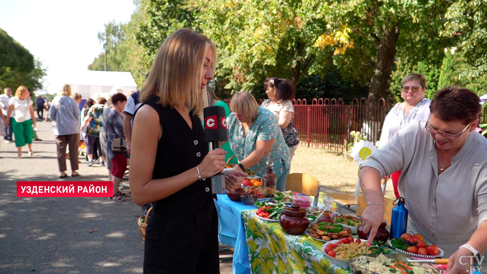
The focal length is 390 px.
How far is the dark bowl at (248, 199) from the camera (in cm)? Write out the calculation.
Edge pixels: (240, 198), (257, 198)
Actual size ≈ 14.8 cm
Size in pixels = 257 - 240 = 17 px
Depth = focal length * actual size / size in pixels = 390 * 14.8 / 17 = 339.5 cm
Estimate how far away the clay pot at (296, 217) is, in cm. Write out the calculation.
Edge pixels: (294, 203), (294, 235)
Actual size ≈ 20.0 cm
Size in pixels = 235 - 203 = 32 px
Depth = focal length * actual size / size in pixels = 390 * 20.0 / 32 = 243.8 cm
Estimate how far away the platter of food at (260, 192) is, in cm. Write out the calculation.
Edge pixels: (243, 189), (274, 193)
Actual size ≈ 27.8 cm
Size in pixels = sqrt((274 - 243)^2 + (193 - 189)^2) = 31 px
Depth = focal length * actual size / size in pixels = 390 * 27.8 / 31 = 349.7 cm
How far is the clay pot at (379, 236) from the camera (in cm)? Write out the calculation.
Edge pixels: (357, 232), (389, 232)
Actual size ≈ 18.2 cm
Size in pixels = 389 - 357 = 32 px
Depth = focal length * actual size / size in pixels = 390 * 18.2 / 32 = 221.8 cm
